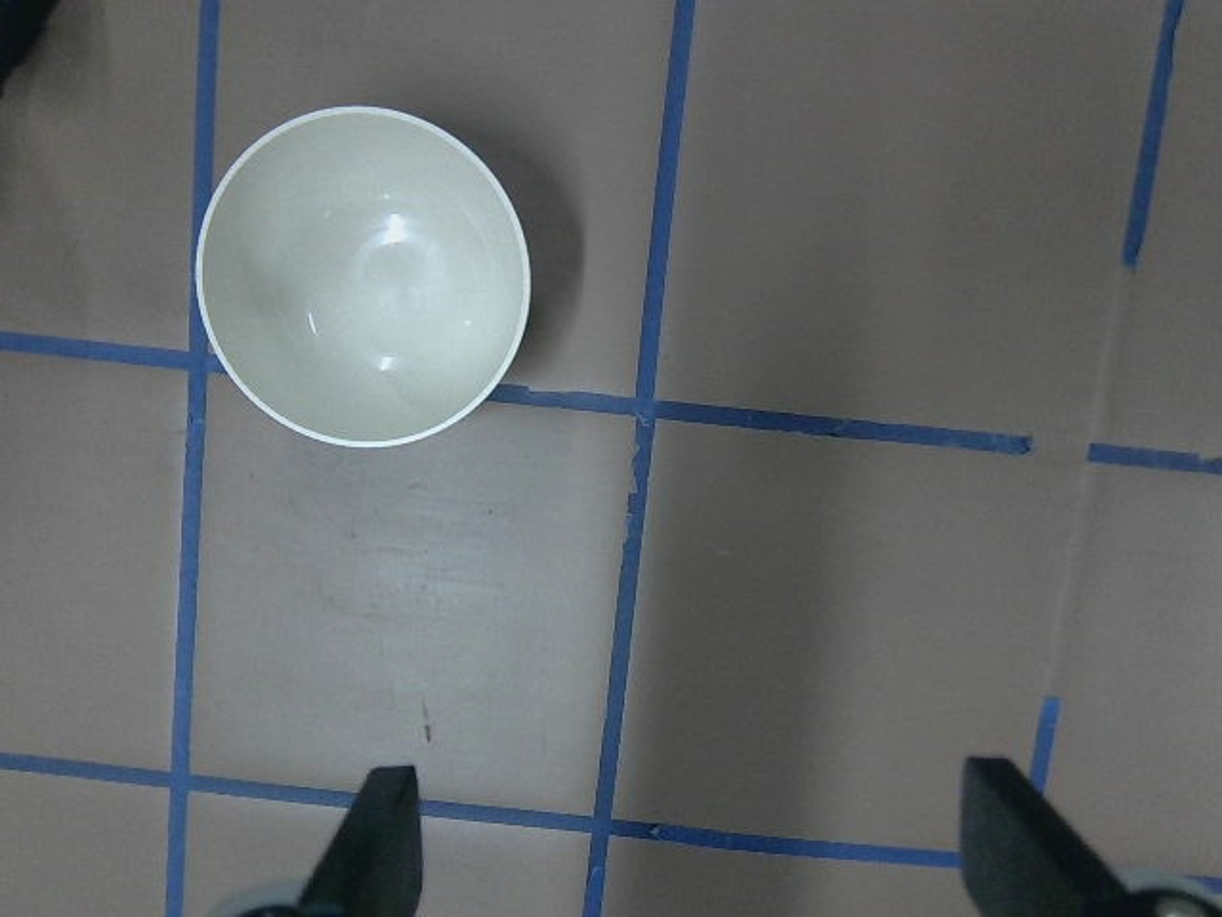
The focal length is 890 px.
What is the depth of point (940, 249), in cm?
45.5
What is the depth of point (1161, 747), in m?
0.49
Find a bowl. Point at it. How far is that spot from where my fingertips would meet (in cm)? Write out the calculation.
Where the fingertips would meet: at (684, 779), depth: about 16.0 cm
Bowl: at (363, 266), depth: about 45.9 cm
Forward = object depth - fingertip depth = 45.9 - 16.0 = 29.9 cm
Right of the fingertips: about -14.3 cm
Down from the fingertips: about -15.9 cm
Distance = sqrt(forward^2 + right^2 + down^2) = sqrt(29.9^2 + (-14.3)^2 + (-15.9)^2) = 36.8 cm
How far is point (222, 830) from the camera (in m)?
0.50
